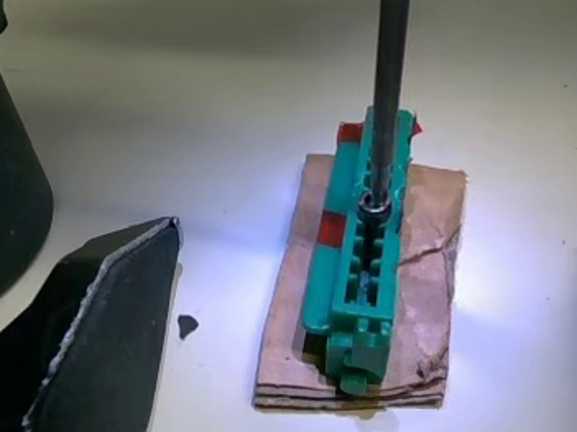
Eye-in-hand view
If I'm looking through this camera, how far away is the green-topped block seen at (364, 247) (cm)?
It's 8.9 cm away.

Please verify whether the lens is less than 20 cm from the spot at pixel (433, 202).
Yes

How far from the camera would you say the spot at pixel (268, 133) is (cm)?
12.9 cm or so.

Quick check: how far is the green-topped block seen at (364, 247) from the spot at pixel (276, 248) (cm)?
It's about 2.5 cm.

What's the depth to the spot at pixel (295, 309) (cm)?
9.8 cm.

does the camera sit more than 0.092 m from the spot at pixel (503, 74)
Yes

